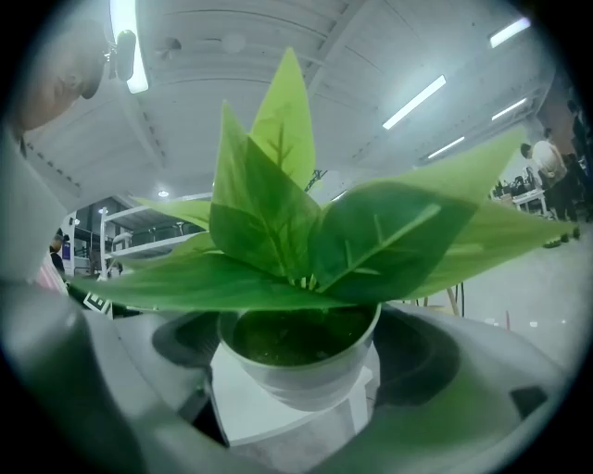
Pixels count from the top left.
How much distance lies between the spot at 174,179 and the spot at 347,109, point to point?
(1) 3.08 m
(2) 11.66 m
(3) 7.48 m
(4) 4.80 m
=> 1
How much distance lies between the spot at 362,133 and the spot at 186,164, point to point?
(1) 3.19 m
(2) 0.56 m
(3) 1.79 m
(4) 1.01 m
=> 1
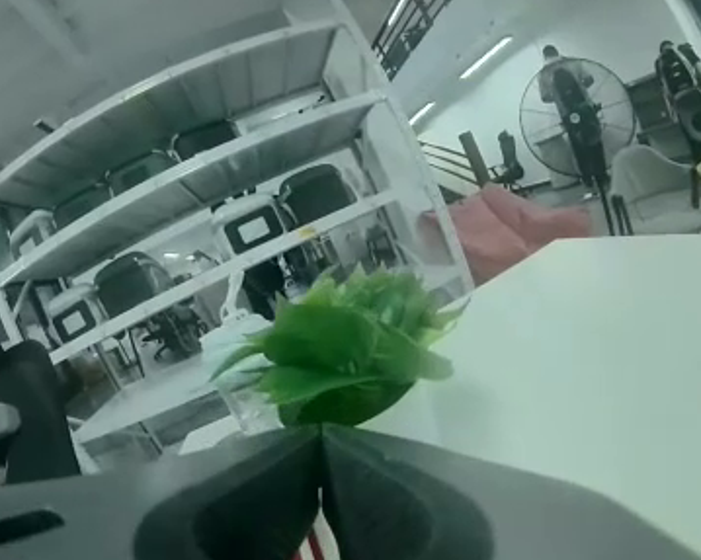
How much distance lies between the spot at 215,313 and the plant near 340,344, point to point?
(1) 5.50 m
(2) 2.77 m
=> 2
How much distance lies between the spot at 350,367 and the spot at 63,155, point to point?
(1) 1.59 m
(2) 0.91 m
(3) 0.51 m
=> 1
